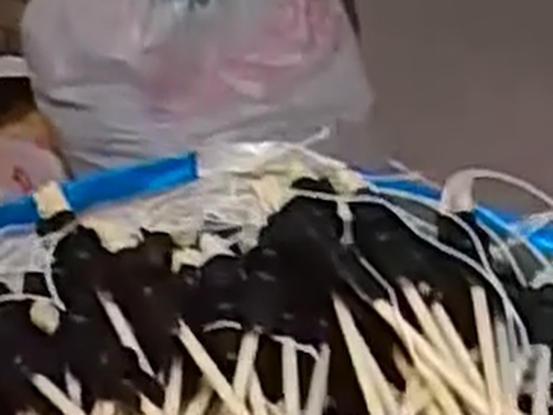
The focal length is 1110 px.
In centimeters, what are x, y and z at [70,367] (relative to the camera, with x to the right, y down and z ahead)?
(-9.2, 7.2, 49.6)

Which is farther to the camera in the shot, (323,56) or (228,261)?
(323,56)

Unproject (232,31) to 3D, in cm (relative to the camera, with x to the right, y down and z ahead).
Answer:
(-5.4, -21.6, 134.5)

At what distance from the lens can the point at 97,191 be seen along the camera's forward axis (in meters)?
0.66

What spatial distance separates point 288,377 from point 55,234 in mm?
133

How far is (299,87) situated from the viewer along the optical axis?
1.30m

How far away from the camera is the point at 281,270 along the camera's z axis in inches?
20.08

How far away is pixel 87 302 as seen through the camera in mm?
507

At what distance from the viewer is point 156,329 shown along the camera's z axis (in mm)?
481

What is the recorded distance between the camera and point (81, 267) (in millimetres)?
536

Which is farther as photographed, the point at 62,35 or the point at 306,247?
the point at 62,35

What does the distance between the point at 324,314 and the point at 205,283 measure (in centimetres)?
5.8

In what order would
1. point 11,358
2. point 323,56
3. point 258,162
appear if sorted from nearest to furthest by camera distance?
point 11,358 → point 258,162 → point 323,56

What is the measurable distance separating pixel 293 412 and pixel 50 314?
0.397ft

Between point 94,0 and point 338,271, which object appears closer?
point 338,271

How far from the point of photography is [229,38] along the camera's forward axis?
135.3 cm

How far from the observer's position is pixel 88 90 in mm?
1237

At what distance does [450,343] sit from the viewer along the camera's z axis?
1.670ft

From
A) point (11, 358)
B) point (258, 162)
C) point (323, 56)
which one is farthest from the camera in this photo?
point (323, 56)

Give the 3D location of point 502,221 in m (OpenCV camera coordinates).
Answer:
(0.120, 0.008, 0.593)

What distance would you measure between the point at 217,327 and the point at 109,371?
0.171 ft

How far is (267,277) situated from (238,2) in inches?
33.39

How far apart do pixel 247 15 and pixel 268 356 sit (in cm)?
86.2
